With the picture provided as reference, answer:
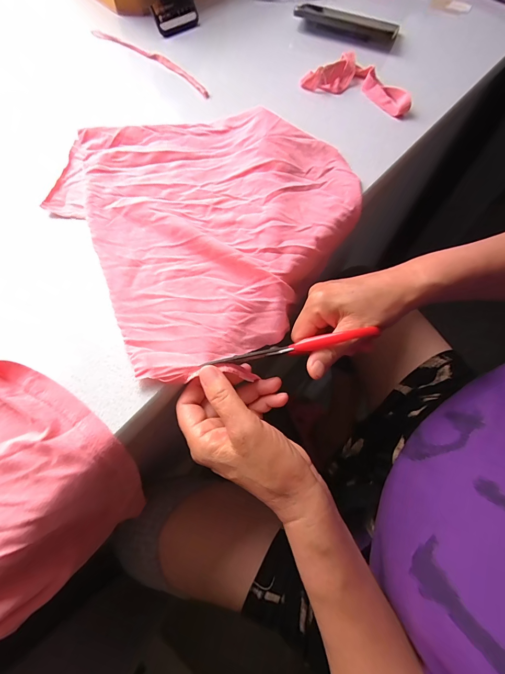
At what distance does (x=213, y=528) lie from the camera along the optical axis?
1.277 ft

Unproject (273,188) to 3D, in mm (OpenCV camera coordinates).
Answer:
(23, -164, 344)

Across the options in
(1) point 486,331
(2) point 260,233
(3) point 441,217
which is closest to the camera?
(2) point 260,233

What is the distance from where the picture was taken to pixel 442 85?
74.5cm

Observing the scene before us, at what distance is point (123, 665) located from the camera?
80.7cm

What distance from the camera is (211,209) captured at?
338mm

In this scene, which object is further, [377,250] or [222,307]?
[377,250]

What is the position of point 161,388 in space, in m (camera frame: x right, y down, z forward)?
(-0.075, 0.042, 0.257)

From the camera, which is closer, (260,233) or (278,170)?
(260,233)

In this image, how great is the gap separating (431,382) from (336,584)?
1.293 ft

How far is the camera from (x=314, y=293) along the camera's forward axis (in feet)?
0.940

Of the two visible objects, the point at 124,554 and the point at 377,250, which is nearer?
the point at 124,554

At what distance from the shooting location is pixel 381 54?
506mm

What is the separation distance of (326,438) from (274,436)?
600mm

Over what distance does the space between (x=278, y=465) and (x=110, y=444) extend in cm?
13.2

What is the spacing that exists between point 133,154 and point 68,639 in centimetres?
111.5

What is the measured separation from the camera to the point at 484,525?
0.690 ft

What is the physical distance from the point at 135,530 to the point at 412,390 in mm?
452

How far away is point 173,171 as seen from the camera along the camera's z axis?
36.1 centimetres

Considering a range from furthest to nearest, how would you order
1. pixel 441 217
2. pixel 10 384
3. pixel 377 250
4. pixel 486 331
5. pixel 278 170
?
pixel 377 250 → pixel 441 217 → pixel 486 331 → pixel 278 170 → pixel 10 384

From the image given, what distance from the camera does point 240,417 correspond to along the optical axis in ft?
0.710

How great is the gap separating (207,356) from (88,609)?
1025mm

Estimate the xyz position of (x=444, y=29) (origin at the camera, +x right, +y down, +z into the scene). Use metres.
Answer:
(0.379, -0.608, 0.614)
